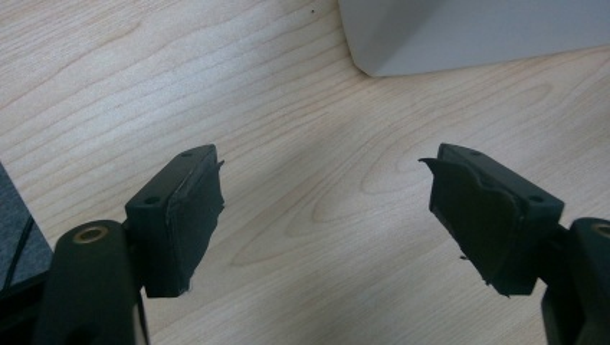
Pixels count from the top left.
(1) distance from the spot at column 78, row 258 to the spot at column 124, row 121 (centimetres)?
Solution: Approximately 10.6 centimetres
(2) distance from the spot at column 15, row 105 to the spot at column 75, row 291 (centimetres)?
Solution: Approximately 14.1 centimetres
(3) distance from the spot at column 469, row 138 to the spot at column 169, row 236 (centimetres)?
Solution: Approximately 16.3 centimetres
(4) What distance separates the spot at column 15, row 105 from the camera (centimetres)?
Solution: Approximately 14.6 centimetres
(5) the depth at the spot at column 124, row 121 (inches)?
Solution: Approximately 6.0 inches
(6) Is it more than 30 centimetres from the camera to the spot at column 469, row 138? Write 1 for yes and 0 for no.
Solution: 0
